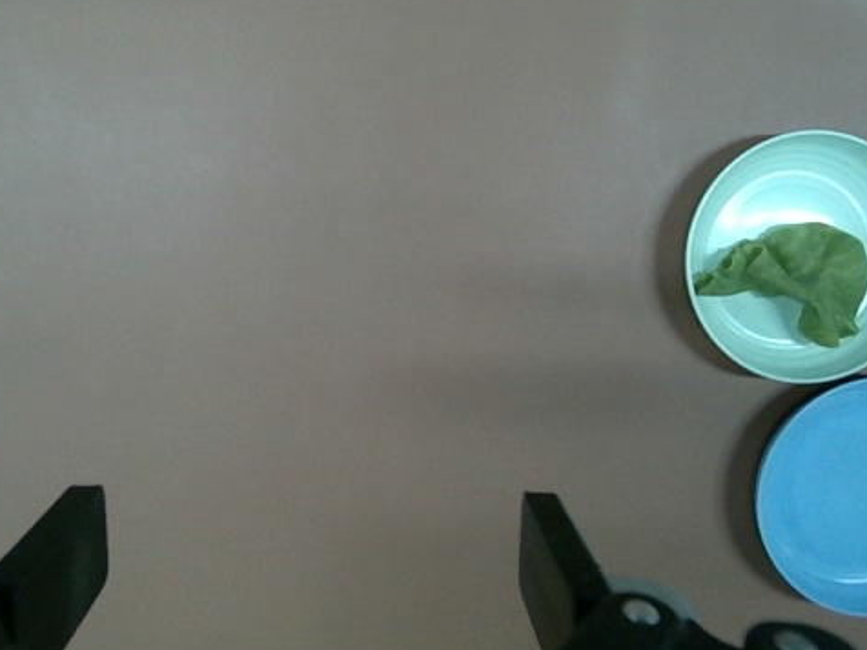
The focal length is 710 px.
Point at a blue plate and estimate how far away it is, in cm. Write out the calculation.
Pixel: (849, 468)
Opposite edges: (846, 385), (846, 612)
Size in the image = 612 − 385 = 227 px
Real size ≈ 18.9 cm
Depth = focal length × real size / size in the image = 710 × 18.9 / 227 = 59.1 cm
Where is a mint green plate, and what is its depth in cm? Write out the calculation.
Pixel: (800, 177)
Opposite edges: (810, 132), (810, 381)
Size in the image = 381 − 132 = 249 px
Real size ≈ 20.0 cm
Depth = focal length × real size / size in the image = 710 × 20.0 / 249 = 57.0 cm
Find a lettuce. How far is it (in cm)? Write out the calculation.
Pixel: (813, 264)
Opposite edges: (731, 245), (862, 300)
Size in the image = √((862 − 731)² + (300 − 245)²) = 142 px
Real size ≈ 11.8 cm
Depth = focal length × real size / size in the image = 710 × 11.8 / 142 = 59.0 cm
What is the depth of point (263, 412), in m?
0.56
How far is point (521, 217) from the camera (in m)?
0.56
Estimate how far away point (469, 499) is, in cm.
57.6
